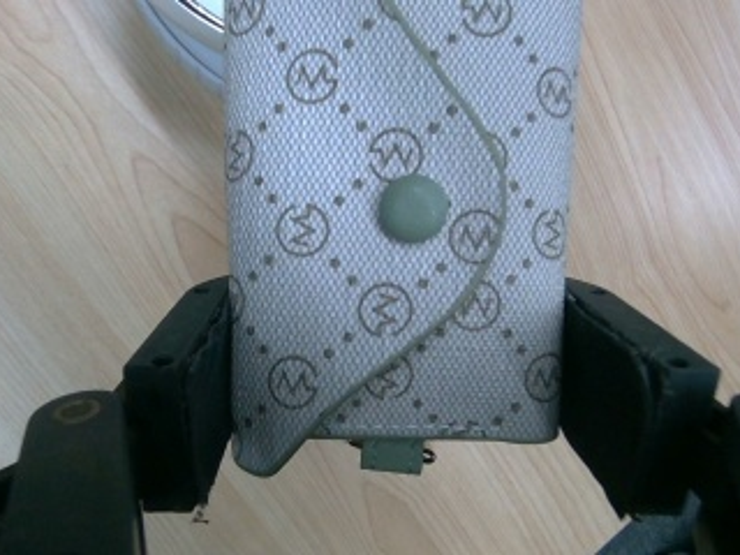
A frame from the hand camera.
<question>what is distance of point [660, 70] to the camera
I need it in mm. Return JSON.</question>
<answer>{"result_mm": 272}</answer>
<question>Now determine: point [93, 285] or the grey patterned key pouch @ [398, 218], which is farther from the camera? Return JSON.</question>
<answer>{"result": "point [93, 285]"}</answer>
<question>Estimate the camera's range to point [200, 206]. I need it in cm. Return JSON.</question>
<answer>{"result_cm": 20.6}</answer>
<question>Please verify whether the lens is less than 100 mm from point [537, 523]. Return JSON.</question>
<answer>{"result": false}</answer>
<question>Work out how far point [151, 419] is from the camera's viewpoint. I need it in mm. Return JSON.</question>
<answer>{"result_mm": 66}</answer>
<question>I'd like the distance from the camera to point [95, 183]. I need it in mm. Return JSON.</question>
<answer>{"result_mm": 194}</answer>
